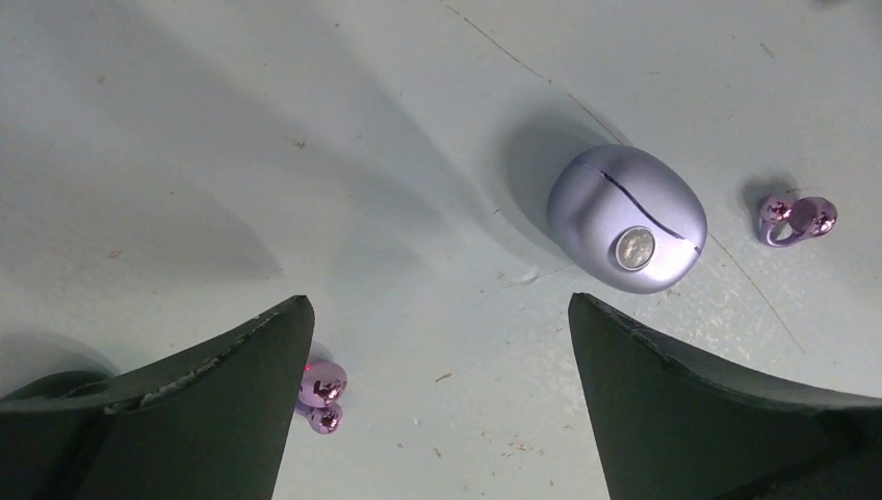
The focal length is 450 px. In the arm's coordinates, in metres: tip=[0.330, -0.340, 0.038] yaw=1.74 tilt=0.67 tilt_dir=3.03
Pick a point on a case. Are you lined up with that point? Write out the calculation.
Case: pixel (614, 208)
Spot straight below the gripper: (426, 284)
Error right in the picture: about 0.061 m
Error up in the picture: about 0.031 m
Picture right, in the arm's axes = (cos(yaw), sin(yaw)) = (cos(1.74), sin(1.74)) = (-0.168, 0.986)
Picture up, in the arm's axes = (-sin(yaw), cos(yaw)) = (-0.986, -0.168)
Move = error right * picture right + error up * picture up = 0.061 * (-0.168, 0.986) + 0.031 * (-0.986, -0.168) = (-0.041, 0.055) m
New position = tip + move = (0.330, -0.340) + (-0.041, 0.055) = (0.289, -0.285) m
Length of the move = sqrt((-0.041)^2 + 0.055^2) = 0.069 m
Lined up (within 0.02 m)? 0.069 >= 0.02, so no
